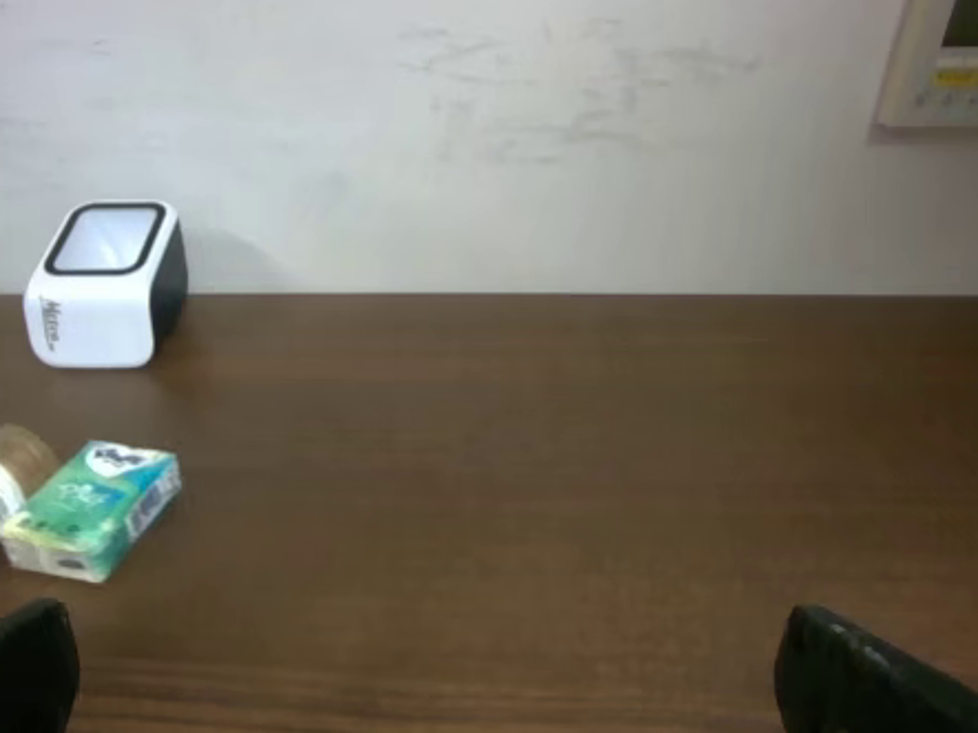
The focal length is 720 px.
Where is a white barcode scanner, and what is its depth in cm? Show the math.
Location: (107, 288)
Edges: (29, 284), (186, 284)
Apparent size = 186 - 29 = 157 px
Actual size ≈ 11.3 cm
Depth = focal length * actual size / apparent size = 720 * 11.3 / 157 = 51.8 cm
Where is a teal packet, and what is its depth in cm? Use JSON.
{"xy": [82, 521], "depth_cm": 32.9}
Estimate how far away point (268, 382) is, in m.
0.497
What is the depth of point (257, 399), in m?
0.476
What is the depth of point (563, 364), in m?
0.514
